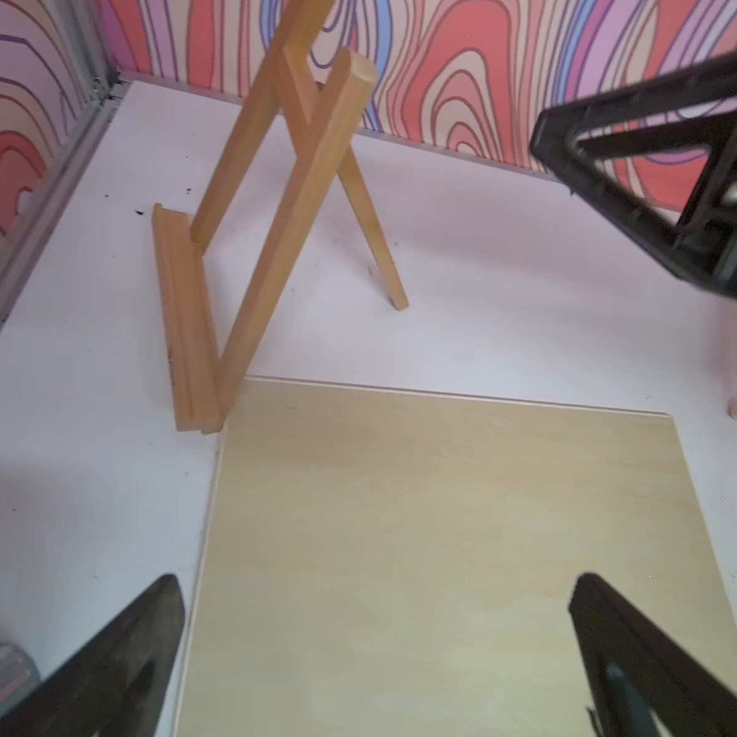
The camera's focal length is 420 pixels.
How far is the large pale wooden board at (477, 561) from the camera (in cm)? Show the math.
Physical size ≈ 44.7 cm
Edges: (203, 561), (714, 561)
Size in the image = 714 − 203 = 511 px
Distance from the camera = focal length × physical size / size in the image = 420 × 44.7 / 511 = 36.7 cm
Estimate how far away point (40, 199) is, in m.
0.447
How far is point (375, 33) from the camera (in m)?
0.487
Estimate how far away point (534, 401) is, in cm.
42.7
